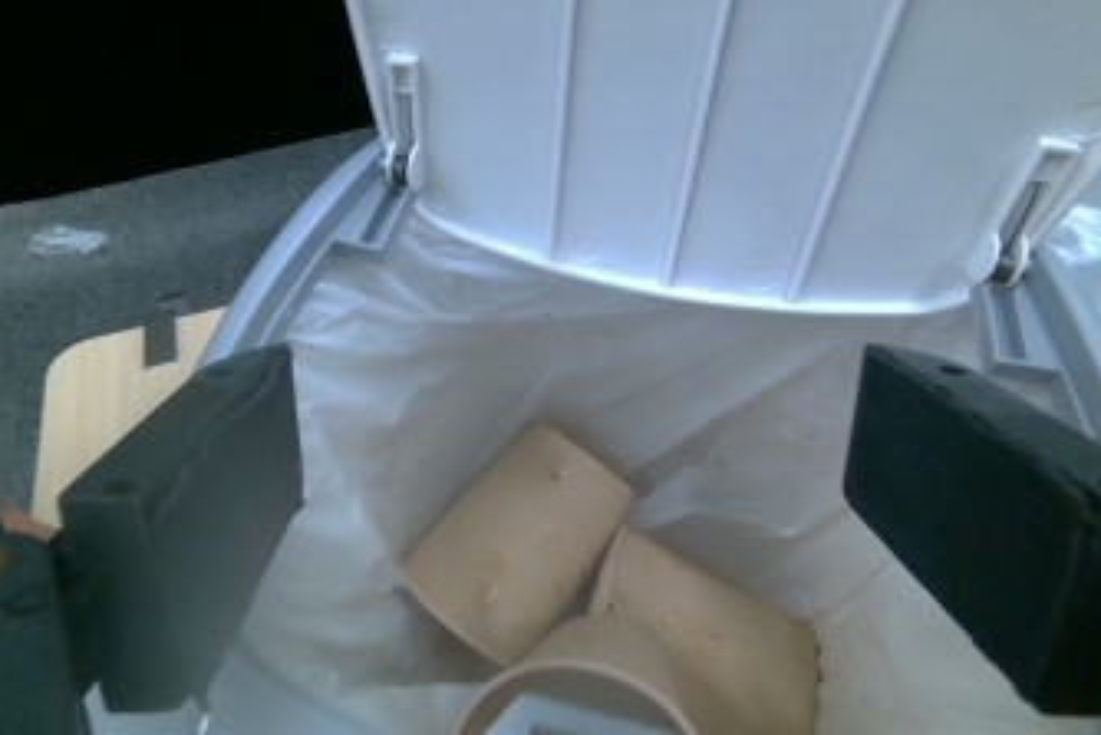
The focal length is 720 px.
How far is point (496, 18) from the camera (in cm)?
16.1
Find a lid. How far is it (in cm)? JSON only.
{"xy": [769, 126], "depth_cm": 16.2}
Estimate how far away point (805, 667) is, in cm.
25.9
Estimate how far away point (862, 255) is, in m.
0.174
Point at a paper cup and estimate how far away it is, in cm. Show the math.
Position in the image: (502, 561)
Endpoints: (448, 628), (598, 465)
Size in pixels = √((598 − 448)² + (628 − 465)²) = 222 px
True size ≈ 8.2 cm
Distance from the camera = focal length × true size ÷ size in pixels = 720 × 8.2 ÷ 222 = 26.6 cm
